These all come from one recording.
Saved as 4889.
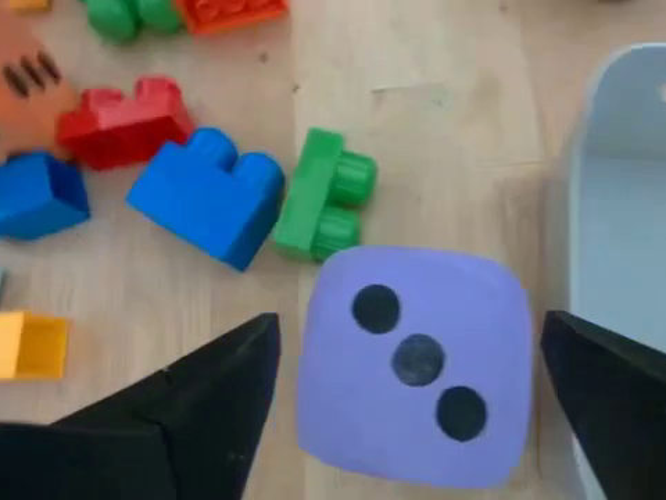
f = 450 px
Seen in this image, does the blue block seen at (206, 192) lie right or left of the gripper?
Left
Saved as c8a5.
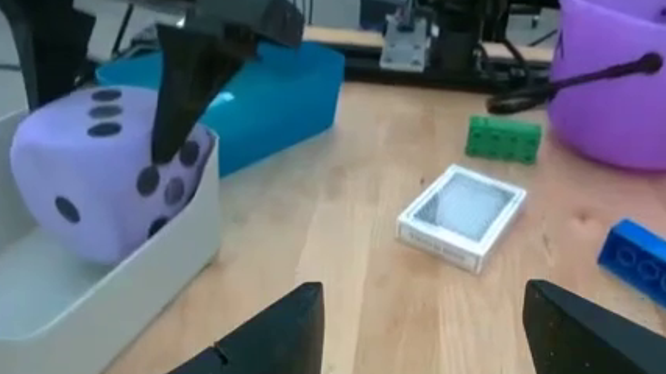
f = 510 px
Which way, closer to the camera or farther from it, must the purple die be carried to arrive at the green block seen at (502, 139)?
Farther
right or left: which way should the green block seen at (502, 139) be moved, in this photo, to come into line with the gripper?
Left
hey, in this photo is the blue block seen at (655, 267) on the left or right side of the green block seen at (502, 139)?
Right
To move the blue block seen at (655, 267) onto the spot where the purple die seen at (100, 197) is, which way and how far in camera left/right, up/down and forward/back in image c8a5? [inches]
Left by 12.6 inches, up by 1.7 inches and back by 2.3 inches
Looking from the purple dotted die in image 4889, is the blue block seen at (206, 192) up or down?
Up
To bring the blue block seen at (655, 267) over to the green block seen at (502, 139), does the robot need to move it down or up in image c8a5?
Up
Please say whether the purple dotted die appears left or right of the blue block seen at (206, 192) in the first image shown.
Right
